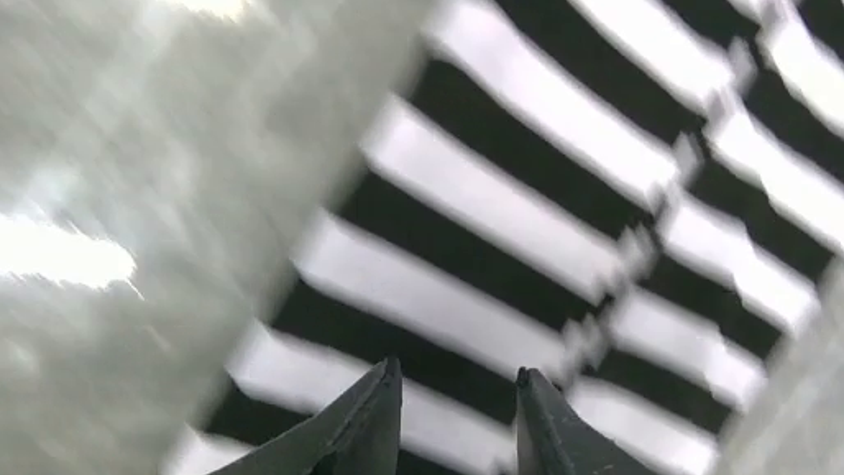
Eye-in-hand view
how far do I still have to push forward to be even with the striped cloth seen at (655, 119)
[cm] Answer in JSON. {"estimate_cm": 11.7}
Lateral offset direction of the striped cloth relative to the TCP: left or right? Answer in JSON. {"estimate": "right"}
